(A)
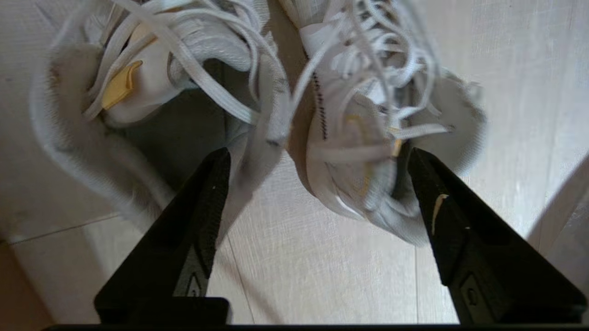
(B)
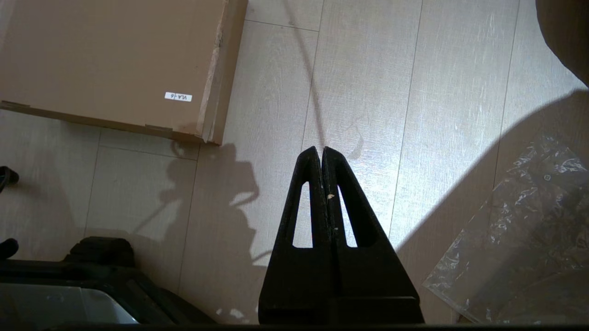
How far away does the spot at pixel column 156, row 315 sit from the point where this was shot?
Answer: 38.7 cm.
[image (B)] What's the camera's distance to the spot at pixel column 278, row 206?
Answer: 60.3 cm.
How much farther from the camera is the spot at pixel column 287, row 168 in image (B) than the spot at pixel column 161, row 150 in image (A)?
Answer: 40.2 cm.
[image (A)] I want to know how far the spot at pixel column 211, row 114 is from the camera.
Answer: 20.3 cm.
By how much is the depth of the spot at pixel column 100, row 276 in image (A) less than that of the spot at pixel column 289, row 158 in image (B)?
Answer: 37.8 cm.
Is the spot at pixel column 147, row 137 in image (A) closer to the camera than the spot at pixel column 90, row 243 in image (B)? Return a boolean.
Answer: True
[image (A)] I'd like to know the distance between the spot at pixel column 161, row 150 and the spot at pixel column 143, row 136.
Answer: 1.5 cm.
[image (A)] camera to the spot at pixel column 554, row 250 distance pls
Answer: 40.0 cm.
